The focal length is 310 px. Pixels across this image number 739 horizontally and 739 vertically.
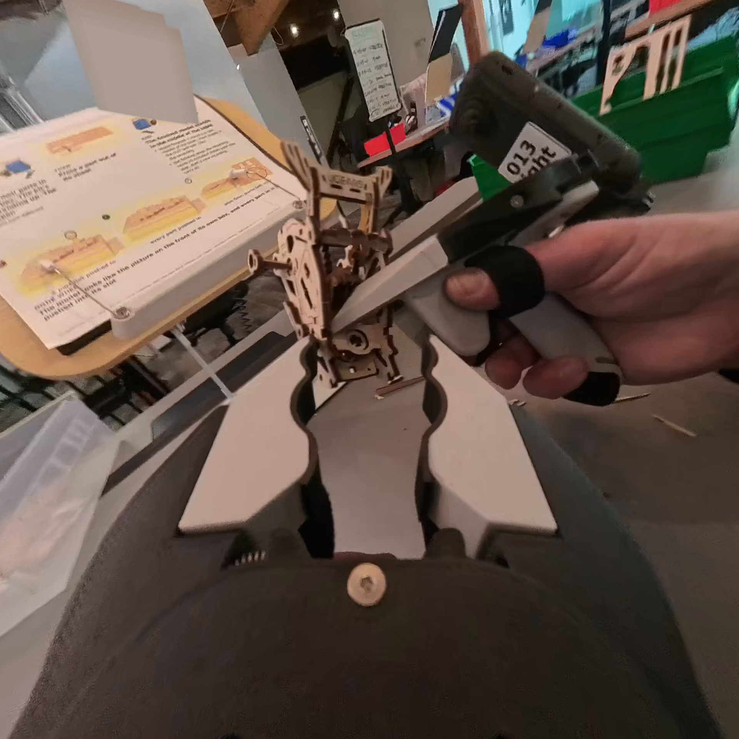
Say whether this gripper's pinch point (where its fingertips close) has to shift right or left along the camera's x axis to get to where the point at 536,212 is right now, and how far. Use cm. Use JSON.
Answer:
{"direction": "right", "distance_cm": 7.5}

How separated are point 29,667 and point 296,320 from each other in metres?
0.370

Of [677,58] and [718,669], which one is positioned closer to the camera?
[718,669]

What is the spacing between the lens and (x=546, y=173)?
0.449 ft

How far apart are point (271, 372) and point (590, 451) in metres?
0.199

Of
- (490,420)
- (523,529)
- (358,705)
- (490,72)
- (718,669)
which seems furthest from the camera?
(490,72)

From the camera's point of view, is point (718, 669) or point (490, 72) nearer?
point (718, 669)

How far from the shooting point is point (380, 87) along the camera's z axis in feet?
4.784

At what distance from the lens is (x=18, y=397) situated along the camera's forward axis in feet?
5.611

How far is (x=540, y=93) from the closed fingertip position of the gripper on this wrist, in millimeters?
163

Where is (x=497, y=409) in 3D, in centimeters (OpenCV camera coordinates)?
(3.7, 1.2, 9.0)

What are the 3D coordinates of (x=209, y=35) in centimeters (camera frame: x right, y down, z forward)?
(-182.3, -381.1, 354.3)

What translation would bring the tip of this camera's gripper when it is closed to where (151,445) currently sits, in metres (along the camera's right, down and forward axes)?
(-0.321, 0.128, 0.304)

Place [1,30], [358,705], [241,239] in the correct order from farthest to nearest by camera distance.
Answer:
[1,30]
[241,239]
[358,705]

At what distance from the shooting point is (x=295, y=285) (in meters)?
0.168

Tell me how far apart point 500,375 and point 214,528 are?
0.522 feet

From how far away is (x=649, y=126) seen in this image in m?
0.364

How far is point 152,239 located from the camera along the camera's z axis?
29.0 cm

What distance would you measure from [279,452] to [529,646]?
5.9cm

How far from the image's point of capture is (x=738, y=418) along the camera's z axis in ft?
0.570

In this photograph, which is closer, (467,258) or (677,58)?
(467,258)

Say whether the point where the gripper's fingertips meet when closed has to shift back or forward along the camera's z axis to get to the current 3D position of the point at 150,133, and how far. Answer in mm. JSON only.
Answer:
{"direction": "forward", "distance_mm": 187}

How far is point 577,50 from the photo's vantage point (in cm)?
290.8

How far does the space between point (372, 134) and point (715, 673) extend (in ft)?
11.149

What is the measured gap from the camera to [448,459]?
7.5cm

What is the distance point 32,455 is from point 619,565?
51.4 cm

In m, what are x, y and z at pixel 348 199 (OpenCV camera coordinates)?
(-0.010, -0.084, 0.153)
